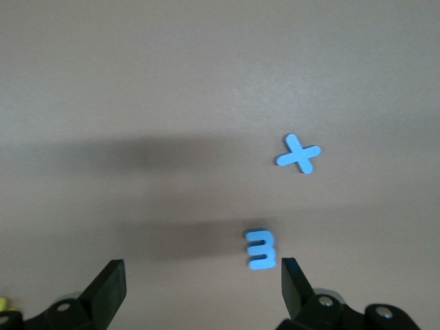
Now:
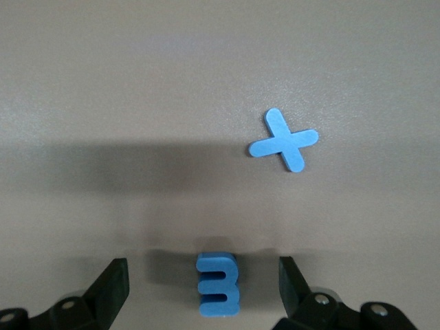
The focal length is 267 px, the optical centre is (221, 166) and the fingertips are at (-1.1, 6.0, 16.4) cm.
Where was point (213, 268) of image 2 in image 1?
[257, 238]
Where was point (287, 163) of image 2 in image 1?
[300, 168]
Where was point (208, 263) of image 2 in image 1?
[253, 235]
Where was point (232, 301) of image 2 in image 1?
[270, 258]
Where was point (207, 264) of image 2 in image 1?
[253, 236]
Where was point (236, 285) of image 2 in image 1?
[272, 247]
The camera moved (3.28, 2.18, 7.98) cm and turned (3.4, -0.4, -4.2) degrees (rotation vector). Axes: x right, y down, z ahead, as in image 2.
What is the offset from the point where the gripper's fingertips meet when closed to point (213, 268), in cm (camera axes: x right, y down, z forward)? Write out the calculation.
Same point in image 1: (257, 238)
Lens distortion: small
Without the rotation = (257, 238) rotated by (-3.4, 0.4, 4.2) degrees = (254, 258)
Parallax in x = 254 - 213 = 41 px
Pixels from centre = 254 - 221 = 33 px
Depth = (focal length × move right - pixels from centre × move ahead) / parallax = (267 × 3.28 - 33 × 7.98) / 41 = (875.76 - 263.34) / 41 = 612.42 / 41 = 14.9 cm
Right of the camera = (x - centre x) × depth / focal length = (213 - 221) × 14.9 / 267 = -0.4 cm
Down from the camera = (y - centre y) × depth / focal length = (268 - 166) × 14.9 / 267 = 5.7 cm
From the fingertips = (right, down, depth) - fingertips = (-0.4, 5.7, 14.9) - (-1.1, 6.0, 16.4) = (0.7, -0.3, -1.5) cm
Between the fingers? yes
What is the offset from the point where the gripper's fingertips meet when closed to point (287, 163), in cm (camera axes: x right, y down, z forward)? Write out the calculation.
Same point in image 1: (300, 168)
Lens distortion: small
Without the rotation = (300, 168) rotated by (-3.4, 0.4, 4.2) degrees = (301, 190)
Parallax in y = 190 - 163 = 27 px
Pixels from centre = 190 - 166 = 24 px
Depth = (focal length × move down - pixels from centre × move ahead) / parallax = (267 × 2.18 - 24 × 7.98) / 27 = (582.06 - 191.52) / 27 = 390.54 / 27 = 14.5 cm
Right of the camera = (x - centre x) × depth / focal length = (287 - 221) × 14.5 / 267 = 3.6 cm
Down from the camera = (y - centre y) × depth / focal length = (163 - 166) × 14.5 / 267 = -0.2 cm
From the fingertips = (right, down, depth) - fingertips = (3.6, -0.2, 14.5) - (-1.1, 6.0, 16.4) = (4.7, -6.2, -1.9) cm
Between the fingers? no
